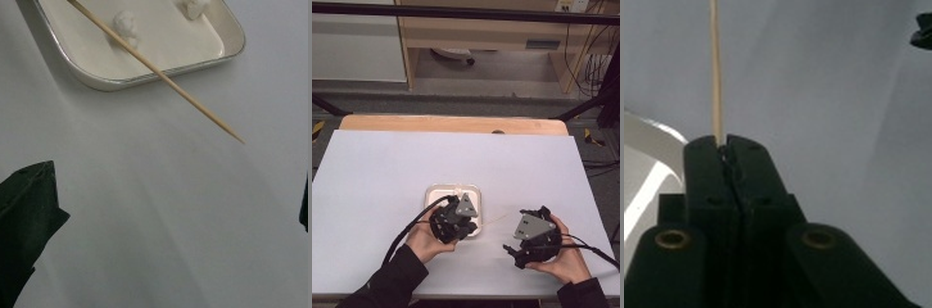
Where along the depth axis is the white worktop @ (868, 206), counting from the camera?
0.177 m.
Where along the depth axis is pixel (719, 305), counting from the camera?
0.081 m.
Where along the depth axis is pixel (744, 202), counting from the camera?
0.082 m.
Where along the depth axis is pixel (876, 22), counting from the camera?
0.210 m.
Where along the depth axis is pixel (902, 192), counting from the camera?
0.182 m.
